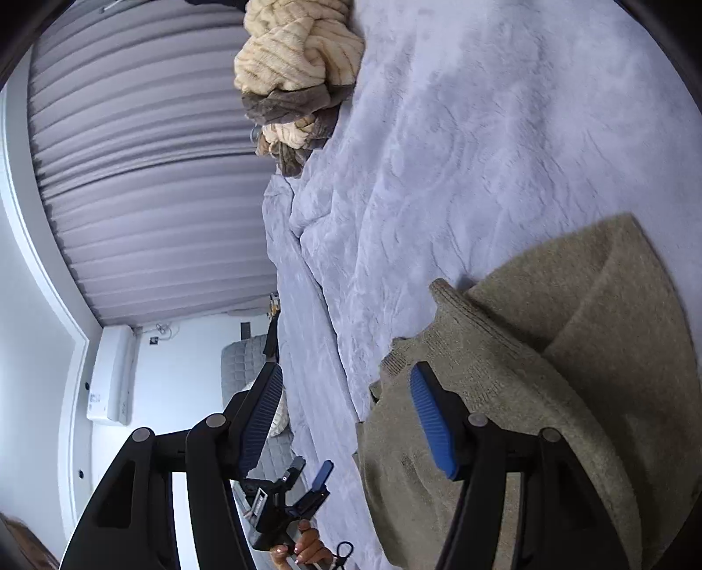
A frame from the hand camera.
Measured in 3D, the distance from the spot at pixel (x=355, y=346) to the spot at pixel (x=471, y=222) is 27.0 cm.
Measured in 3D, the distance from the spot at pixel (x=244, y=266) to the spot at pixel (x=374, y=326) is 195.0 cm.
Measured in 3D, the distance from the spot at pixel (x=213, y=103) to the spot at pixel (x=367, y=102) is 143.7 cm.
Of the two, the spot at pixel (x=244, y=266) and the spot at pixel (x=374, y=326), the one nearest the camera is the spot at pixel (x=374, y=326).
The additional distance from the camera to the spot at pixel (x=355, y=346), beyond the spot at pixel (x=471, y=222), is 23.9 cm.
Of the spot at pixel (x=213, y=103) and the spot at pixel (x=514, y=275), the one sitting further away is the spot at pixel (x=213, y=103).
